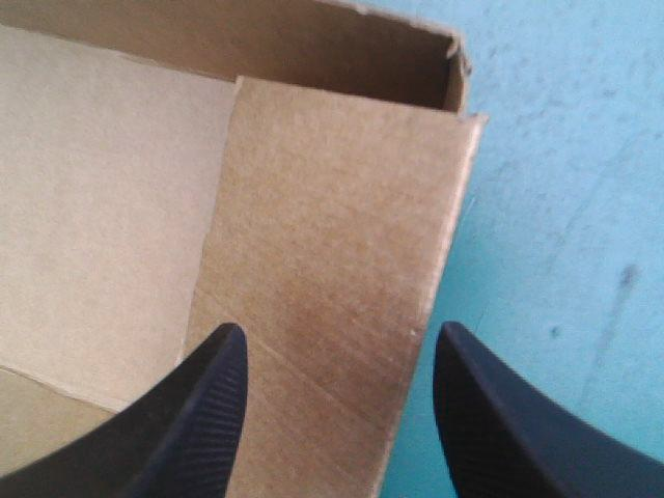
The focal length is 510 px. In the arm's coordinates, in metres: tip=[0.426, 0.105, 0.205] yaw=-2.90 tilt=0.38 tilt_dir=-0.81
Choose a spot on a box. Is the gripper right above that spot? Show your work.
Box: at (141, 241)
Going straight down, the gripper lands at: (352, 334)
Gap right in the image: about -0.123 m
Gap up in the image: about 0.017 m
Image right, in the arm's axes = (cos(yaw), sin(yaw)) = (cos(-2.90), sin(-2.90)) = (-0.971, -0.239)
Image up, in the arm's axes = (-sin(yaw), cos(yaw)) = (0.239, -0.971)
Move = gap right * image right + gap up * image up = -0.123 * (-0.971, -0.239) + 0.017 * (0.239, -0.971) = (0.123, 0.013) m
Goal = tip + move = (0.426, 0.105) + (0.123, 0.013) = (0.549, 0.118) m
Length of the move = sqrt(0.123^2 + 0.013^2) = 0.124 m
Lined up (within 0.02 m)? 0.124 >= 0.02, so no
